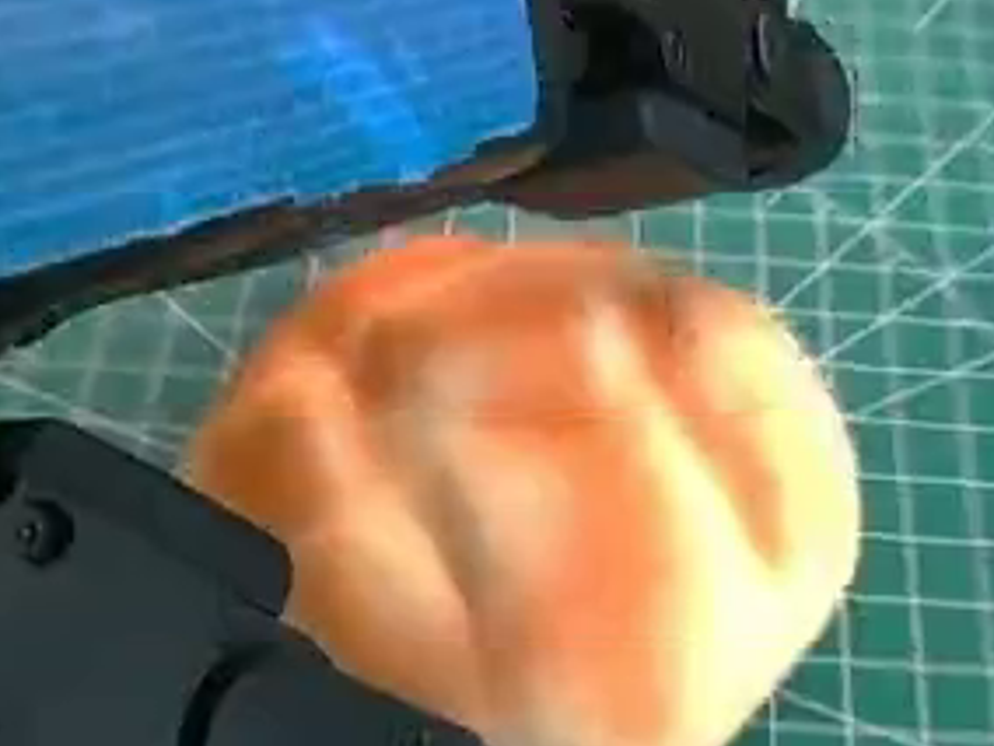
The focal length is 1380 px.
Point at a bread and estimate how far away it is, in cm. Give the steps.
Location: (547, 474)
Edges: (293, 312), (802, 652)
Size in pixels = sqrt((802 - 293)^2 + (652 - 312)^2) = 612 px
True size: about 6.5 cm
Depth = focal length * true size / size in pixels = 1380 * 6.5 / 612 = 14.7 cm
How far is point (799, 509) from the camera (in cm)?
14.2
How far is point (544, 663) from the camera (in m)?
0.130
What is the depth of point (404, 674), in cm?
12.9
